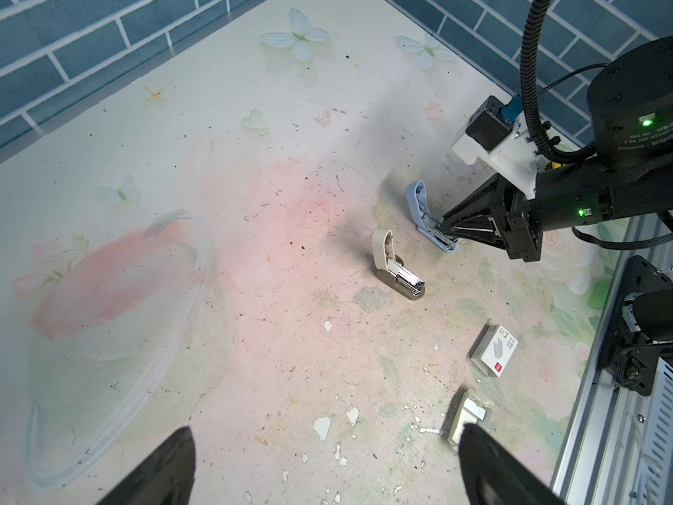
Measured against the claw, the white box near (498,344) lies right.
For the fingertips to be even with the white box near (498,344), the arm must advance 21.5 cm.
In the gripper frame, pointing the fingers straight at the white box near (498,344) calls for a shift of 21.6 cm to the right and 14.8 cm down.
